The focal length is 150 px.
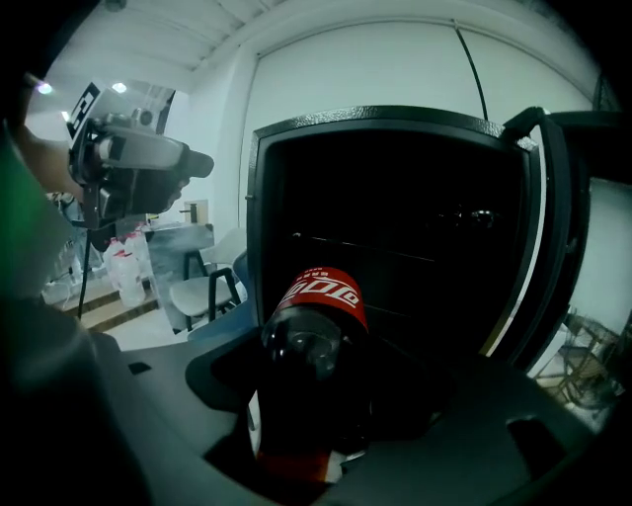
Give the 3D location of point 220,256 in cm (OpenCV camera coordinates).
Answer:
(-71.6, 1.8, 99.6)

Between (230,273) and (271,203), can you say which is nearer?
(271,203)

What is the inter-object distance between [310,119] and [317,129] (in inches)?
0.82

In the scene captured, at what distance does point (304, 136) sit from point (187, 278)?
4.002 feet

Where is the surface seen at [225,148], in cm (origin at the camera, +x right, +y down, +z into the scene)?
(-74.5, -85.6, 95.4)

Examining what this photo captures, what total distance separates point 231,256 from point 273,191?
92.9cm

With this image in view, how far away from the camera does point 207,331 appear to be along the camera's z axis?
1.672 feet

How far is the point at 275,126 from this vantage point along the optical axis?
167 mm

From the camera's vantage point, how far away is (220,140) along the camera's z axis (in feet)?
2.938

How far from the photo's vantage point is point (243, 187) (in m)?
1.143

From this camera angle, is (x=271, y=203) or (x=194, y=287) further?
(x=194, y=287)

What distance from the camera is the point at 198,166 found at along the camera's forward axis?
113 millimetres

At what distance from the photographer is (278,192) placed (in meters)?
0.221

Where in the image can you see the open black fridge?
(395, 216)

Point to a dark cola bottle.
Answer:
(308, 342)

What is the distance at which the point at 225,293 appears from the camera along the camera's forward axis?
790 millimetres

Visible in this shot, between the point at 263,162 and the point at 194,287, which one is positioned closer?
the point at 263,162

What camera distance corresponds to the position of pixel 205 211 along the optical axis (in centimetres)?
105.7

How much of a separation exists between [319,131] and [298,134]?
0.029m
